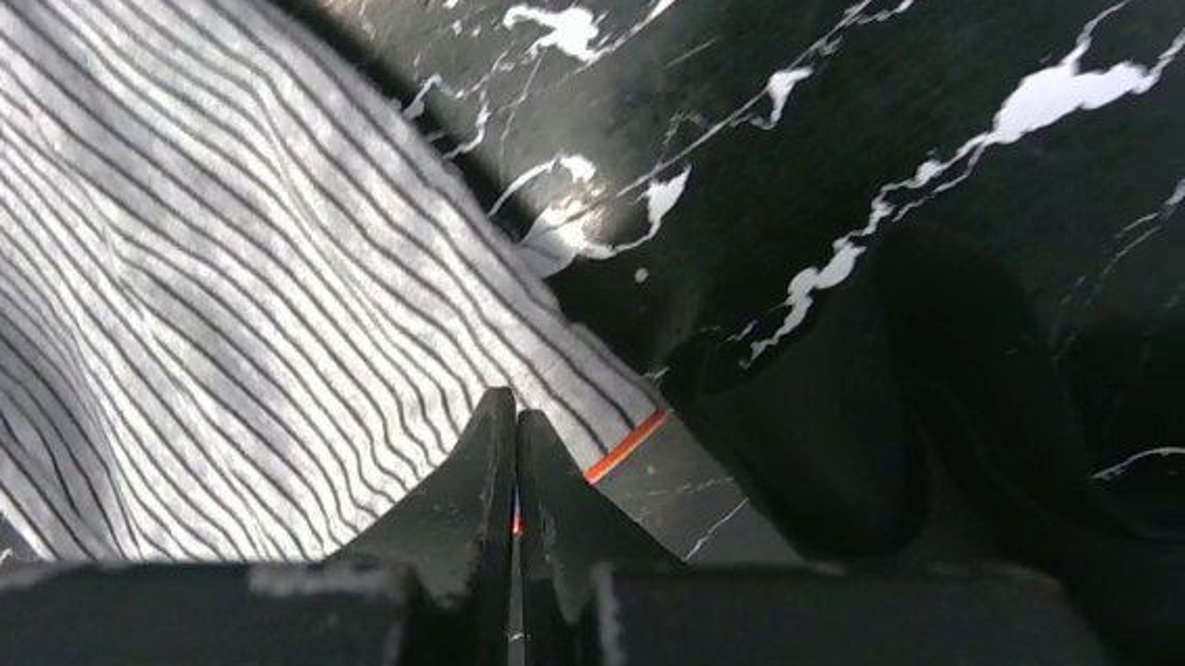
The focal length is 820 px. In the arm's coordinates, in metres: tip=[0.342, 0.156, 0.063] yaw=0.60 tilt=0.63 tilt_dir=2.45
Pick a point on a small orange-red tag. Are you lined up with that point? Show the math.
Small orange-red tag: at (625, 443)
Going straight down, the gripper lands at: (537, 382)
Gap right in the image ≈ 0.019 m
Gap up in the image ≈ -0.011 m
Image right, in the arm's axes = (cos(yaw), sin(yaw)) = (cos(0.60), sin(0.60)) = (0.825, 0.565)
Image up, in the arm's axes = (-sin(yaw), cos(yaw)) = (-0.565, 0.825)
Move = gap right × image right + gap up × image up = 0.019 × (0.825, 0.565) + (-0.011) × (-0.565, 0.825) = (0.022, 0.002) m
Goal = tip + move = (0.342, 0.156) + (0.022, 0.002) = (0.364, 0.158) m
Distance to move = √(0.022² + 0.002²) = 0.022 m
Lined up (within 0.02 m)? 0.022 ≥ 0.02, so no
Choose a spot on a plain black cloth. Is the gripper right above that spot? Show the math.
Plain black cloth: at (956, 435)
Going straight down, the gripper lands at: (537, 382)
Gap right in the image ≈ 0.078 m
Gap up in the image ≈ 0.000 m
Image right, in the arm's axes = (cos(yaw), sin(yaw)) = (cos(0.60), sin(0.60)) = (0.825, 0.565)
Image up, in the arm's axes = (-sin(yaw), cos(yaw)) = (-0.565, 0.825)
Move = gap right × image right + gap up × image up = 0.078 × (0.825, 0.565) + 0.000 × (-0.565, 0.825) = (0.064, 0.044) m
Goal = tip + move = (0.342, 0.156) + (0.064, 0.044) = (0.406, 0.200) m
Distance to move = √(0.064² + 0.044²) = 0.078 m
Lined up (within 0.02 m)? 0.078 ≥ 0.02, so no
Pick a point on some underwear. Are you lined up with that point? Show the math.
Underwear: at (161, 205)
Going straight down, the gripper lands at: (537, 382)
Gap right in the image ≈ -0.090 m
Gap up in the image ≈ 0.034 m
Image right, in the arm's axes = (cos(yaw), sin(yaw)) = (cos(0.60), sin(0.60)) = (0.825, 0.565)
Image up, in the arm's axes = (-sin(yaw), cos(yaw)) = (-0.565, 0.825)
Move = gap right × image right + gap up × image up = -0.090 × (0.825, 0.565) + 0.034 × (-0.565, 0.825) = (-0.093, -0.023) m
Goal = tip + move = (0.342, 0.156) + (-0.093, -0.023) = (0.249, 0.133) m
Distance to move = √((-0.093)² + (-0.023)²) = 0.096 m
Lined up (within 0.02 m)? 0.096 ≥ 0.02, so no
